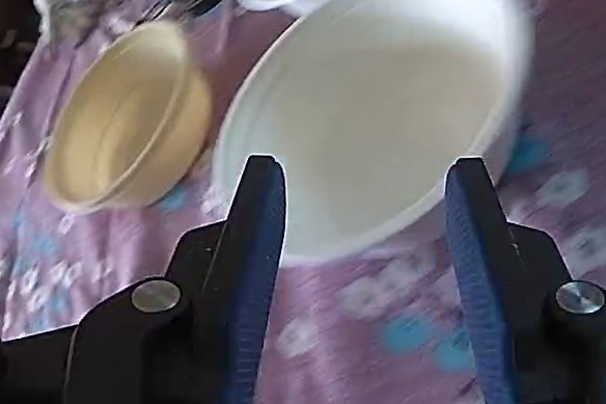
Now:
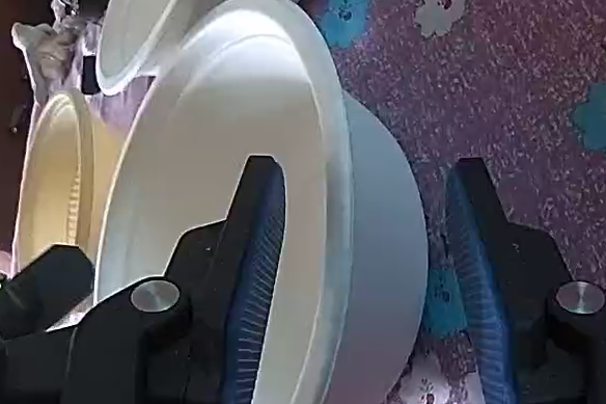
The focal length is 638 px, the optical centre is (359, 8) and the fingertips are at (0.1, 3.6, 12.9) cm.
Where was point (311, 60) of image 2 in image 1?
[502, 0]
